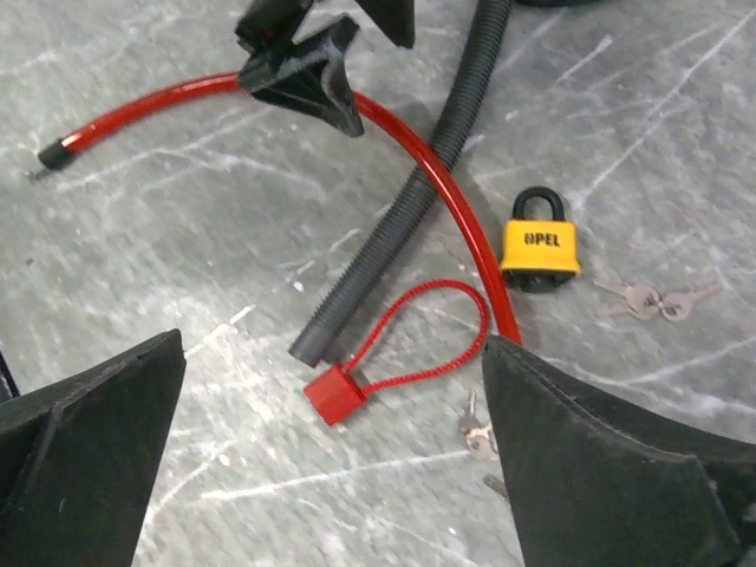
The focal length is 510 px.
Question: What's the span of the yellow padlock along its longest direction in centimetres? Number only.
Answer: 7

Question: 2 cm of clearance, enough for the yellow padlock? (Y/N)
Answer: N

Question: What is the true 3D distance from the key seen at x=677, y=304 to the yellow padlock seen at x=541, y=265 in centimetres? Number only.
Answer: 9

